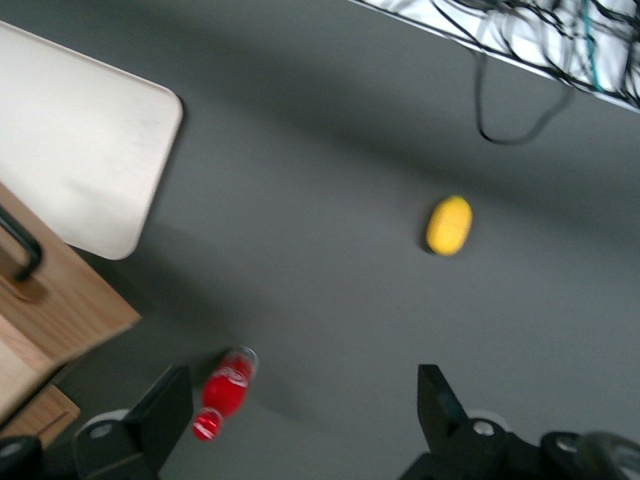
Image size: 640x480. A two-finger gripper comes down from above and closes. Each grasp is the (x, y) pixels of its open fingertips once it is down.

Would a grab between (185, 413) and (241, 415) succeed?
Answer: Yes

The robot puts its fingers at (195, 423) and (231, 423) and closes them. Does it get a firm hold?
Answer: Yes

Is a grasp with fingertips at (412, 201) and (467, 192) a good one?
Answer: No

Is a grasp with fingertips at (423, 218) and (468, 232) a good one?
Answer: Yes

